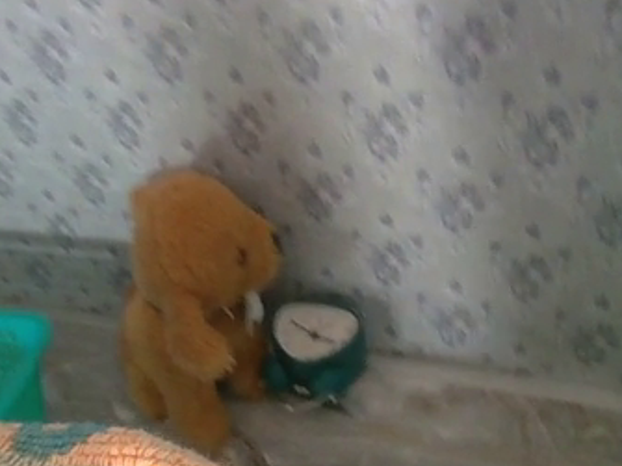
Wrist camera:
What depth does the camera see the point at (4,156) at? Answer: about 71.3 cm
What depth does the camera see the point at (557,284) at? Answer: about 61.9 cm
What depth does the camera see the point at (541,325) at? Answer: about 64.8 cm
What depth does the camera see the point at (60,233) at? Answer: about 75.7 cm
